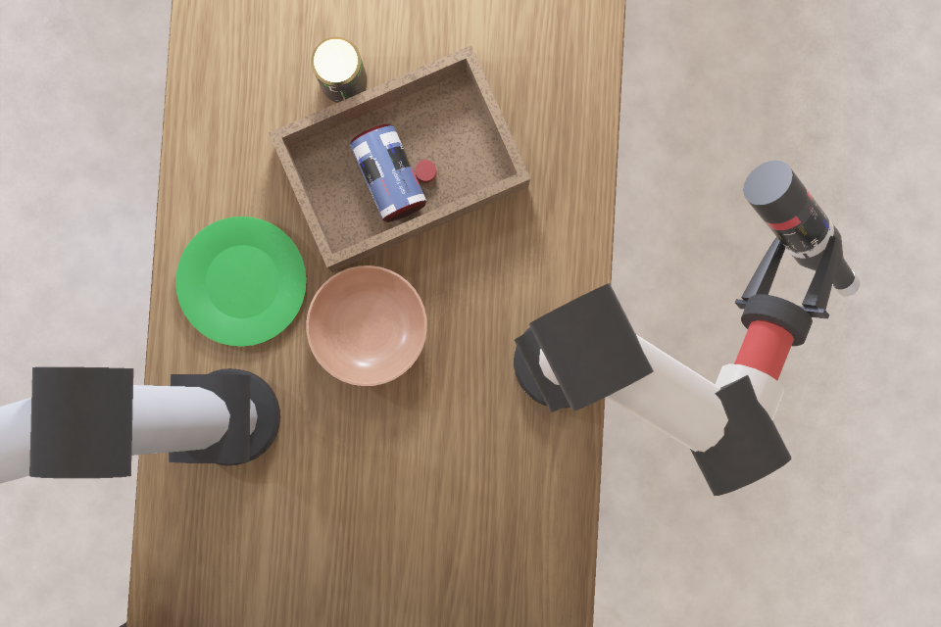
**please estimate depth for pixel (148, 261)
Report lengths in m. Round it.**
2.9m.

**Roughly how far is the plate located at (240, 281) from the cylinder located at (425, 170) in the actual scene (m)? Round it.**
0.3m.

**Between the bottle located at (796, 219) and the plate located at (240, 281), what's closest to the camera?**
The bottle.

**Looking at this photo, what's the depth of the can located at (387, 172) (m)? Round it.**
1.9m.

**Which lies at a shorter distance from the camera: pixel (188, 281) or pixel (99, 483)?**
Pixel (188, 281).

